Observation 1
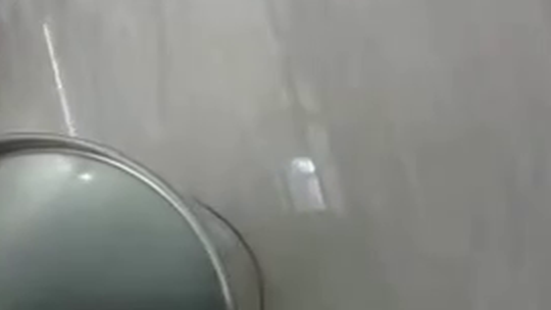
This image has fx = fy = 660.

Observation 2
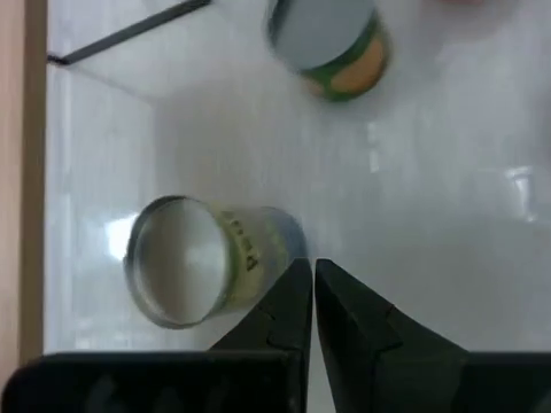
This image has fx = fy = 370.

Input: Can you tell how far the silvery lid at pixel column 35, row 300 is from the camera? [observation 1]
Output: 10 cm
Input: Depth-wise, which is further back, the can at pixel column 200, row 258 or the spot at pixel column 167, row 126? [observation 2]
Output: the spot at pixel column 167, row 126
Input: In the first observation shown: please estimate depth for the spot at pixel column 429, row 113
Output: 20 cm
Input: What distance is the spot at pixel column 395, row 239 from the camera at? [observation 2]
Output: 23 cm
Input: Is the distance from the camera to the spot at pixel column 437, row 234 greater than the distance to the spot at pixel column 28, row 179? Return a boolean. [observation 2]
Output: true
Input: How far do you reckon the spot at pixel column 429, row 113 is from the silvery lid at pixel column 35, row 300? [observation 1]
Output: 13 cm
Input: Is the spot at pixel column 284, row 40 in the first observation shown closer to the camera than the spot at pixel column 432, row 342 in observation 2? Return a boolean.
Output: false
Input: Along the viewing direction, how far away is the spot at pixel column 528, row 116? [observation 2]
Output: 21 cm
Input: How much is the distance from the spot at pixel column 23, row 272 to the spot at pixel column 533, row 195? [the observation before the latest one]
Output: 15 cm
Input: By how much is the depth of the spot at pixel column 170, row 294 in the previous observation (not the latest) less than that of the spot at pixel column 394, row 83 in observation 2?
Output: 14 cm
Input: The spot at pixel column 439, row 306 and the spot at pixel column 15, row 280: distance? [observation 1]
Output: 13 cm
